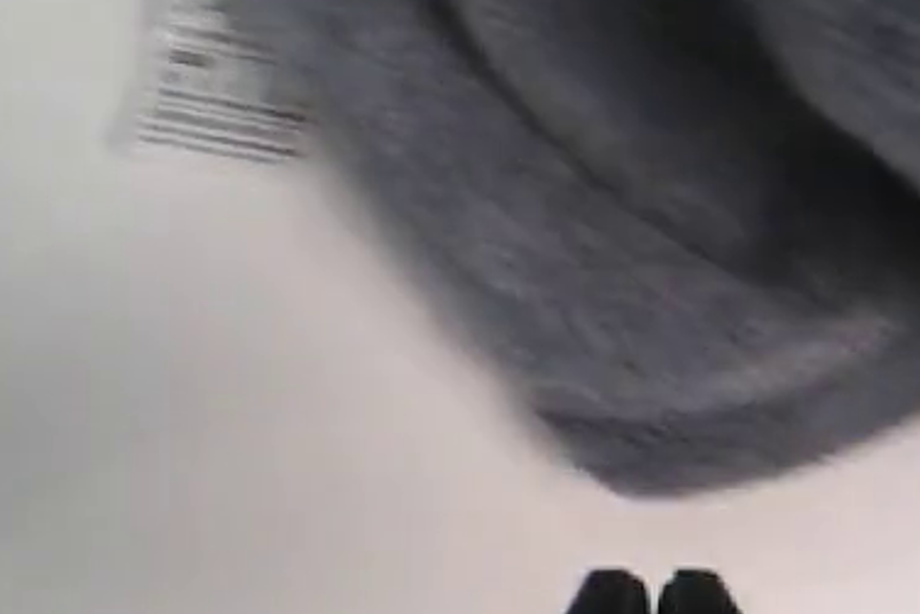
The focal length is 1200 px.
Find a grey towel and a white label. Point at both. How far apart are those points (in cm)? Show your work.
Grey towel: at (664, 96), depth ≈ 16.2 cm
White label: at (216, 96), depth ≈ 20.0 cm
Offset in the image plane ≈ 7.3 cm
Depth offset = 20.0 - 16.2 = 3.8 cm
Total distance = √(offset in the image plane² + depth offset²) = √(7.3² + 3.8²) = 8.2 cm
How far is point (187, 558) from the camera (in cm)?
19.9
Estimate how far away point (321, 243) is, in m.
0.199
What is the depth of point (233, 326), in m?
0.199
